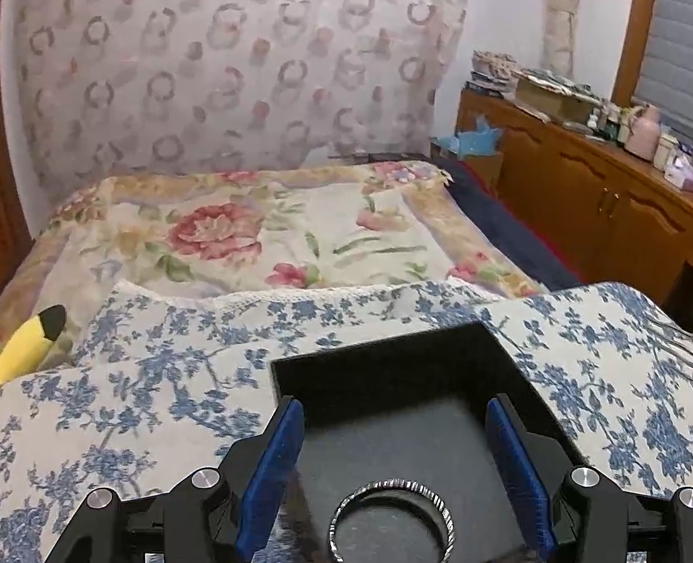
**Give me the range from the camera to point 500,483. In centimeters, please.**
18.7 cm

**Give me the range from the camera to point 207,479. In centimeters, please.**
7.7 cm

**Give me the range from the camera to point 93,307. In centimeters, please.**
65.0 cm

